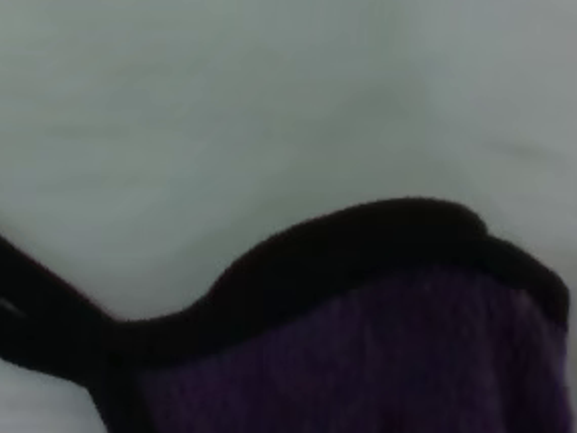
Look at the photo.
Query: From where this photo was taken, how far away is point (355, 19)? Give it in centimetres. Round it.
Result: Close to 25 centimeters.
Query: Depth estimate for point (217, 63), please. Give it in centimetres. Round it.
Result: About 24 centimeters from the camera.
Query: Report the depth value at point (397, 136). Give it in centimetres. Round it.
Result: Roughly 24 centimeters from the viewpoint.
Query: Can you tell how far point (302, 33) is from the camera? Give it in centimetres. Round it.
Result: It's about 24 centimeters away.
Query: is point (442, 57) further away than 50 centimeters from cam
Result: No
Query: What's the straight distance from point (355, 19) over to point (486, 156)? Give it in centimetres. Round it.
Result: About 4 centimeters, straight-line.
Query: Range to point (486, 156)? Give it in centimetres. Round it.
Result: Around 25 centimeters.
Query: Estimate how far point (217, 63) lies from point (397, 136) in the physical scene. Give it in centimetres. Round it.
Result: Around 4 centimeters.
